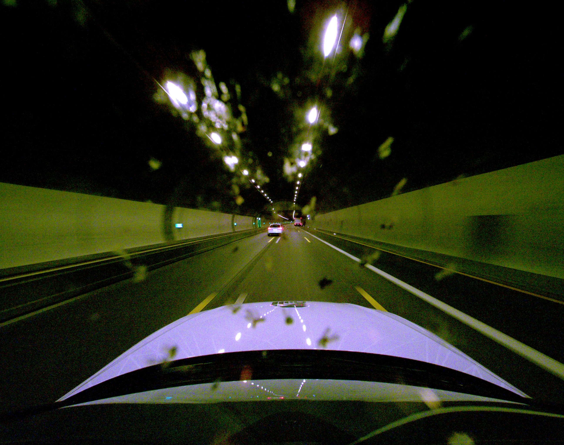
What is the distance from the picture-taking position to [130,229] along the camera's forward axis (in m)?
13.4

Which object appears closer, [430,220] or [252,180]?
[430,220]

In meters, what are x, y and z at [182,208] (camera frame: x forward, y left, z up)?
(19.56, 9.58, 1.13)

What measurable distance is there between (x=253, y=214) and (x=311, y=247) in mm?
43569

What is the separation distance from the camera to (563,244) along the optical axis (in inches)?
201

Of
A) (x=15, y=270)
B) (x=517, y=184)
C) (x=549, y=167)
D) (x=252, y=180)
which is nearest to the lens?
(x=549, y=167)

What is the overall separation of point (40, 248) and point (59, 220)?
1.41 meters

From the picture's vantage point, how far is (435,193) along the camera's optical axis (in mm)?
9553

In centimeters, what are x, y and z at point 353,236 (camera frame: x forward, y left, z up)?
(2000, -639, -144)

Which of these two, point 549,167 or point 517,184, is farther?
point 517,184

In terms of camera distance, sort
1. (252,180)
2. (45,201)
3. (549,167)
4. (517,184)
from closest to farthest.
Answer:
(549,167) < (517,184) < (45,201) < (252,180)

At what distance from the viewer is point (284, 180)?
3322cm

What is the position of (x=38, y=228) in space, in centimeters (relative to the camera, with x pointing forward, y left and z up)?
(846, 993, -28)

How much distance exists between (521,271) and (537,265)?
364 millimetres

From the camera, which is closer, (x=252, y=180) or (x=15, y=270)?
(x=15, y=270)

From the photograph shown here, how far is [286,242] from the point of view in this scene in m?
16.3

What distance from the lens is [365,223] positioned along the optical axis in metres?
18.6

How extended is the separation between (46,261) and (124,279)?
577 centimetres

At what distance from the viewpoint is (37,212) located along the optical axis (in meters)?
8.45

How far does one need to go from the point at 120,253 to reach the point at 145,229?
451 centimetres

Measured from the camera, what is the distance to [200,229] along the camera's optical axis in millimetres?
23751

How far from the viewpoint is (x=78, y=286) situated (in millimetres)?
4604

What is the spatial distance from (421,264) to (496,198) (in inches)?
122
